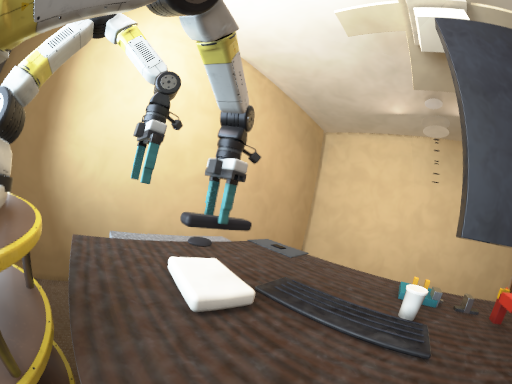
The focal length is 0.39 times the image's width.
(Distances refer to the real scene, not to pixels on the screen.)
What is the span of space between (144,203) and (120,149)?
0.512 m

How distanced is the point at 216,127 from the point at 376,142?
9.839ft

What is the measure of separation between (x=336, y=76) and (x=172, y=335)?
2669mm

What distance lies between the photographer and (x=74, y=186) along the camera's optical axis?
1.092m

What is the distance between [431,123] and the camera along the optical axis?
66.68 inches

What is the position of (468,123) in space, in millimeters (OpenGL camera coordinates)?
(309, 100, -161)

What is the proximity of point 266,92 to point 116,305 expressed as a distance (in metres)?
2.730

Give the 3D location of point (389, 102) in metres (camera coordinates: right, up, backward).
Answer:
(1.824, 1.223, -2.135)

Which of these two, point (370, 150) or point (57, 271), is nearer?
point (57, 271)

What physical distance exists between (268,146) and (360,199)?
6.693 feet

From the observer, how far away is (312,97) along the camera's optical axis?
2.705 meters

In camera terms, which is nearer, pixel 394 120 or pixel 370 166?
pixel 394 120

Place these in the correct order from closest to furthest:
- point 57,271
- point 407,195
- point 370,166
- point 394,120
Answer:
point 57,271, point 394,120, point 407,195, point 370,166

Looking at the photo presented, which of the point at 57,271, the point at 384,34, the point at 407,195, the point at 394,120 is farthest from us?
the point at 407,195

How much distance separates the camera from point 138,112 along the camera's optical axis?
4.584 feet

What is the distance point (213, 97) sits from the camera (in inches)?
75.55

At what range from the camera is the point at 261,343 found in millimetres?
326

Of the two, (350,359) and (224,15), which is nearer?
(224,15)

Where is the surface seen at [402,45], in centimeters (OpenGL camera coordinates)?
(134.6, 134.6, -114.2)

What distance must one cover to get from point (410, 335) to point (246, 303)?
1.494 feet

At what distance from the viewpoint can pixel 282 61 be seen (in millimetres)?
2020

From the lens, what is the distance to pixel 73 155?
3.460 ft

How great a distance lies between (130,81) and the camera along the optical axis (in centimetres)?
127.5
